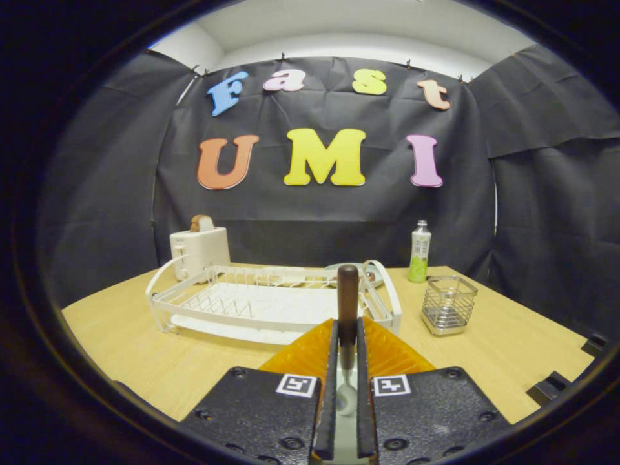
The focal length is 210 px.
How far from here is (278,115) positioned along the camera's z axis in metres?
0.868

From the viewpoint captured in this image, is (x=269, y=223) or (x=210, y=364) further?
(x=269, y=223)

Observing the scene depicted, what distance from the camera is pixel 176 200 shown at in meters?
0.909

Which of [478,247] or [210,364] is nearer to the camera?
[210,364]

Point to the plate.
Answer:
(376, 282)

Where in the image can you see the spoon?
[347, 303]

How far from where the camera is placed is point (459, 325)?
25.5 centimetres

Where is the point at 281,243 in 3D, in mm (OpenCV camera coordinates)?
(-123, 52, 899)

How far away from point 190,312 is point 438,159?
3.675 feet

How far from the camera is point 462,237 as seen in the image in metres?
0.815

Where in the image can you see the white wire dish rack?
[267,300]

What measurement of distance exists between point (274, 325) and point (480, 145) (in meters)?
1.302

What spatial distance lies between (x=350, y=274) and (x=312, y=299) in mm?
356

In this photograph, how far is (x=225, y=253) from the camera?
2.300 ft

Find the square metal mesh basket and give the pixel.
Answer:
(448,305)

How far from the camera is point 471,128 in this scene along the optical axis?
763 mm

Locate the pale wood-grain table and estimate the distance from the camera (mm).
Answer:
(500, 349), 166 mm

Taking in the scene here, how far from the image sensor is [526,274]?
0.506m

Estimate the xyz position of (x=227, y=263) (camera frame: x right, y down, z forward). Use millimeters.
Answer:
(-307, 125, 710)

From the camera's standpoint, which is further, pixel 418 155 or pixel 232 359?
pixel 418 155

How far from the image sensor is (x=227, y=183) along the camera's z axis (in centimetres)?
89.7

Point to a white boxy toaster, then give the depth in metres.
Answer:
(199,252), 0.539 metres

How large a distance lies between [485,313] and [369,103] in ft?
3.675
